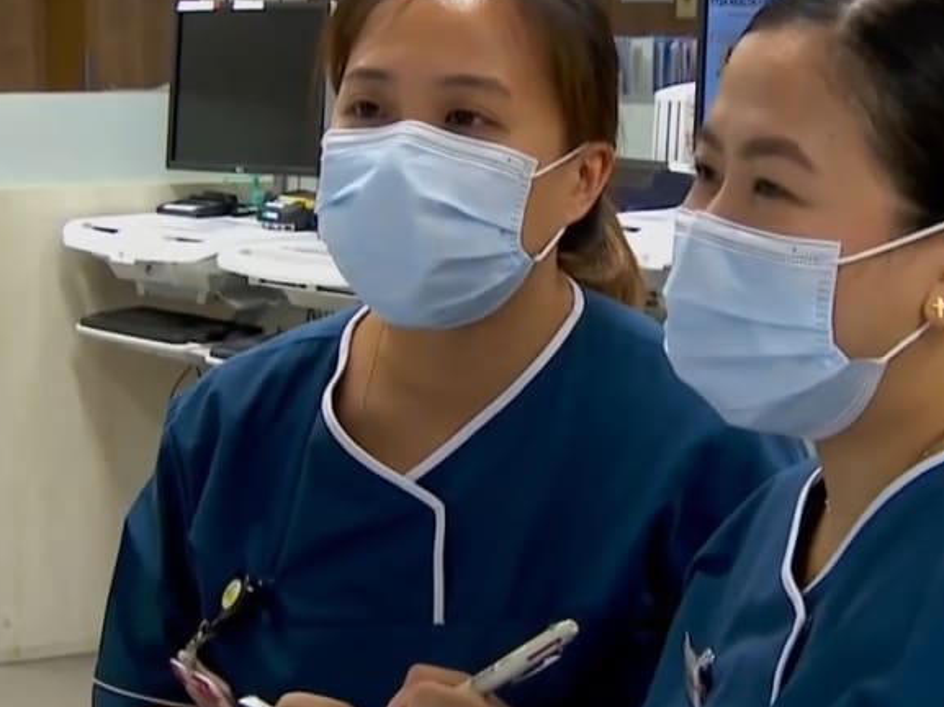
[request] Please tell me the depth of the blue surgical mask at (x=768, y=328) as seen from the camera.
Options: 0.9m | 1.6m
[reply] 1.6m
